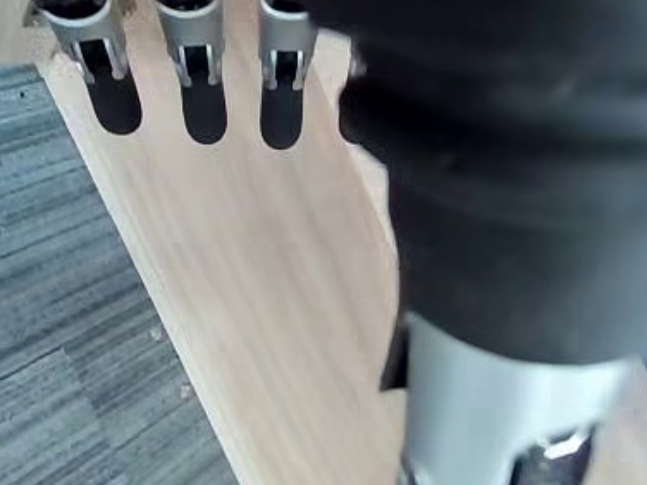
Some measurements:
From where the picture was taken, the spot at <301, 468> is about 67.9 centimeters away.
In the real scene, the spot at <12, 140> and the spot at <98, 423> are separated by 34.5 centimeters, point to point.
Relative to the camera, the spot at <104, 74> sits at a depth of 14.1 centimeters.
In this image, the depth of the spot at <274, 448> is roughly 65.9 centimeters.
In this image, the depth of the spot at <12, 140> is roughly 57.2 centimeters.
